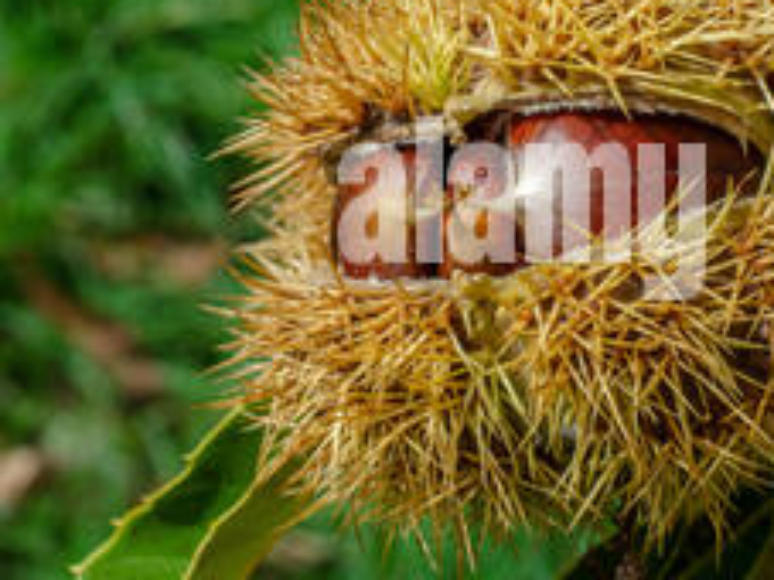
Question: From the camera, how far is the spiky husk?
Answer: 25.8 cm.

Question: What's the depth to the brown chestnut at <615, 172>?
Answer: 26.5 cm.

